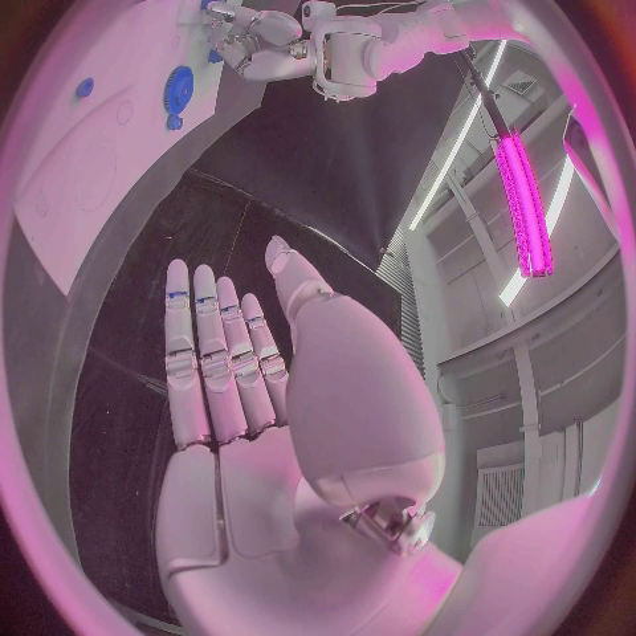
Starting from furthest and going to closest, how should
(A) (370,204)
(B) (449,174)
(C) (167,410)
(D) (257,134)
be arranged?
(B) (449,174) → (A) (370,204) → (D) (257,134) → (C) (167,410)

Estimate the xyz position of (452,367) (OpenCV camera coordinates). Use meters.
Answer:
(1.401, 0.402, 1.437)

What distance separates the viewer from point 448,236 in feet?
7.46

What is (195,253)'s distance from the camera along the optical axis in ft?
2.21

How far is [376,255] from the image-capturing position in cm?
128.5

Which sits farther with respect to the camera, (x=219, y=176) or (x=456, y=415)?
(x=456, y=415)

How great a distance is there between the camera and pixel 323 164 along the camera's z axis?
35.12 inches

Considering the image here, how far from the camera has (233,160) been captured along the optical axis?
2.504 ft

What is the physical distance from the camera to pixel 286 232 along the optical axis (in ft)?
2.99

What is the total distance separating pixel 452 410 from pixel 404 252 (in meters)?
1.42

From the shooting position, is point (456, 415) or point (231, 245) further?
point (456, 415)

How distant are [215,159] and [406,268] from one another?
5.799 ft

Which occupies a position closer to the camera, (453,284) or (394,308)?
(394,308)

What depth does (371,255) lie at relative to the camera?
127.0 cm

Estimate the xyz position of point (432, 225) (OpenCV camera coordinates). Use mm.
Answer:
(2091, -1274, 2540)

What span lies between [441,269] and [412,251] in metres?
0.99

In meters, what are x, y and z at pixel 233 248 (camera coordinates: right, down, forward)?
(-0.365, -0.258, 0.766)

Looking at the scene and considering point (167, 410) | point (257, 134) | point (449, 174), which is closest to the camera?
point (167, 410)

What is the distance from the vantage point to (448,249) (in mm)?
2272

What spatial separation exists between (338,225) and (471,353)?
1.53 meters

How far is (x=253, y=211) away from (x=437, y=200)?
3.24 m

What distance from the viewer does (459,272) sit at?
2.15 metres

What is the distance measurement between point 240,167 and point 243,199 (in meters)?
0.15
